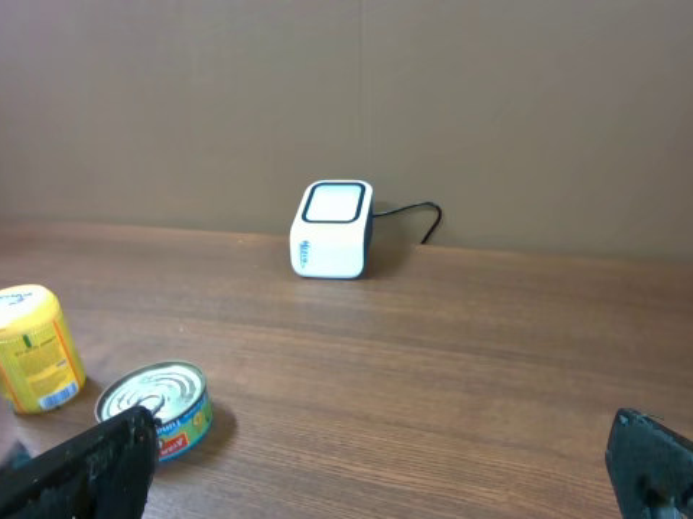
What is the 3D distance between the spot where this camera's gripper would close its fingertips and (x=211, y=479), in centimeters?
26.5

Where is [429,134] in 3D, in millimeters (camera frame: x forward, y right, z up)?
(589, 106, 159)

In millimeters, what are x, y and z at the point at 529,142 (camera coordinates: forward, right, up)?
(553, 223, 143)

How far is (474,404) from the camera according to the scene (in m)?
0.35

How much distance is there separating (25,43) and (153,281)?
1.436 ft

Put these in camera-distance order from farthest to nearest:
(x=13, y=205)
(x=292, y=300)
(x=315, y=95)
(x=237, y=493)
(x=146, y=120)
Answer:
1. (x=13, y=205)
2. (x=146, y=120)
3. (x=315, y=95)
4. (x=292, y=300)
5. (x=237, y=493)

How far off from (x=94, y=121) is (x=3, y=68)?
16.2 cm

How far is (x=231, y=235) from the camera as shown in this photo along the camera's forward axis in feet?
2.37

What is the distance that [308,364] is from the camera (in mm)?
420

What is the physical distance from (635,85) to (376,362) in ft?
1.36

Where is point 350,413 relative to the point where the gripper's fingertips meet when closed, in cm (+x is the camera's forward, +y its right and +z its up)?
(26.5, -0.4, -8.3)

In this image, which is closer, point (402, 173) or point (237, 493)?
point (237, 493)

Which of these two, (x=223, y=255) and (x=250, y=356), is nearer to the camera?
(x=250, y=356)

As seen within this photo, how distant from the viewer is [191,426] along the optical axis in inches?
13.20

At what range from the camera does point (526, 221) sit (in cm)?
59.6

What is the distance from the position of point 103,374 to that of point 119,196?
0.45m

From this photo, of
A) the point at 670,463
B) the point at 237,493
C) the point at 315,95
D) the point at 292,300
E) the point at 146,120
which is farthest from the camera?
the point at 146,120

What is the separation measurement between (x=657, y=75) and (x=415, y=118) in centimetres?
27.4

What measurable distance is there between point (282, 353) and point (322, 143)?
1.050 feet

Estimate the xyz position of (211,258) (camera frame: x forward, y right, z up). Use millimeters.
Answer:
(648, -181, 1)

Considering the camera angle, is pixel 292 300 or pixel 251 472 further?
pixel 292 300

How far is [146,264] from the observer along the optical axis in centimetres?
64.4

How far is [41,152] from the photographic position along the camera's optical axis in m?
0.81

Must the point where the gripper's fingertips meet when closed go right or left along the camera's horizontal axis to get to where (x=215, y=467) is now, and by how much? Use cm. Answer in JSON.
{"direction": "left", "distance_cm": 9.5}

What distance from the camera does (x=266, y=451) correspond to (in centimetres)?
33.2

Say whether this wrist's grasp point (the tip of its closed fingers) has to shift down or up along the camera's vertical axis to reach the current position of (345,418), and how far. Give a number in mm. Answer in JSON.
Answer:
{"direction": "down", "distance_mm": 86}

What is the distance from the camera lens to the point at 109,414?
338 millimetres
